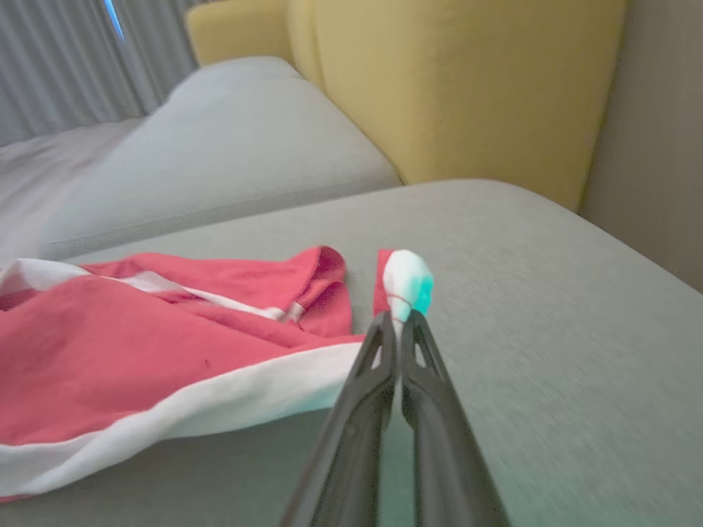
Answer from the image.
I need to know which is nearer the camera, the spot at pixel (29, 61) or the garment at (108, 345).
Looks like the garment at (108, 345).
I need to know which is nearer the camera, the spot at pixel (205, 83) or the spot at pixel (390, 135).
Looks like the spot at pixel (390, 135).
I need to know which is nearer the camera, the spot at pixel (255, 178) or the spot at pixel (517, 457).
Looks like the spot at pixel (517, 457).
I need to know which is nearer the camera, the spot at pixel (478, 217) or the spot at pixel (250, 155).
Looks like the spot at pixel (478, 217).
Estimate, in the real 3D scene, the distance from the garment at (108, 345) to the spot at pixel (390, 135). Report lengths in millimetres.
It comes to 596 mm.
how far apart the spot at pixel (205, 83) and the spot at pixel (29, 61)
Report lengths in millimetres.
Around 2305 mm.
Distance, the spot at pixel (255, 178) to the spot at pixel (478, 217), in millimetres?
Around 363 mm, point to point.
